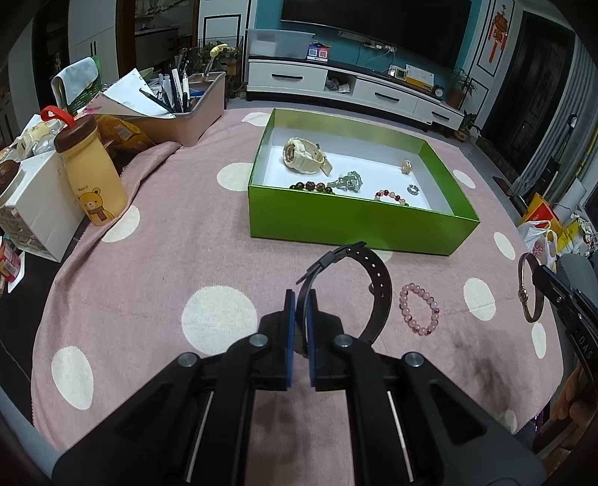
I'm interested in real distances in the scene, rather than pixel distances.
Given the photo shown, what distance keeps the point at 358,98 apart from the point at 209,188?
1.794 metres

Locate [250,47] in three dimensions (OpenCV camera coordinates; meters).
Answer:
(-0.354, -1.393, 1.233)

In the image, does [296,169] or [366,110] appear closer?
[296,169]

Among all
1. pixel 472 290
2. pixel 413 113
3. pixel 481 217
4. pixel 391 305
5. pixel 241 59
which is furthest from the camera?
pixel 413 113

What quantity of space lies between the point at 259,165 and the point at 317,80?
1.674 m

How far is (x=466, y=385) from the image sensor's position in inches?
6.49

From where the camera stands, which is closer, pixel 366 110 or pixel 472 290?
pixel 472 290

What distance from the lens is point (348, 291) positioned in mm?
229

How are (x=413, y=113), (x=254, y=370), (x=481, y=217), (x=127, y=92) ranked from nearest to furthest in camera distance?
1. (x=254, y=370)
2. (x=127, y=92)
3. (x=481, y=217)
4. (x=413, y=113)

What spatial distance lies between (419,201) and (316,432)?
0.352 metres

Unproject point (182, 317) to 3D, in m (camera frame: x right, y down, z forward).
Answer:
(-0.109, 0.076, 0.185)

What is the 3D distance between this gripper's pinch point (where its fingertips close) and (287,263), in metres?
0.111

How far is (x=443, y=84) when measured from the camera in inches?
62.95

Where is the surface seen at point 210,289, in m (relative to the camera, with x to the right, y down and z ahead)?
(-0.086, 0.051, 0.208)

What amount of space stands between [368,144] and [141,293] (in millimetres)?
399

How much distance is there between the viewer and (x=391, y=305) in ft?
0.735

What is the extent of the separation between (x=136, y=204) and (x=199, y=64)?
178.1cm

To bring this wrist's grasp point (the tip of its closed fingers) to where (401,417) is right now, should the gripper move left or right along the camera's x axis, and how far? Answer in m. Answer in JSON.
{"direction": "right", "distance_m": 0.032}

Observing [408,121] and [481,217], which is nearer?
[481,217]

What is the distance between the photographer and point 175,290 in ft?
0.657

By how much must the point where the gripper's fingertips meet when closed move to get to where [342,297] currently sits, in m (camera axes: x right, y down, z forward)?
(0.044, 0.026, 0.093)

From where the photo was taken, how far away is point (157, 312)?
182mm

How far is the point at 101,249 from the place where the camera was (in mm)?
207

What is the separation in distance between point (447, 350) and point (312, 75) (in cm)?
184.7

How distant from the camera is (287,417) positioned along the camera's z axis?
145 mm

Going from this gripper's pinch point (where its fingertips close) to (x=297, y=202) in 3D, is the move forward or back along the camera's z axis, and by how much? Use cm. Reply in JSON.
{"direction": "forward", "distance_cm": 8.0}

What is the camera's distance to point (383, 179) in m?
0.359
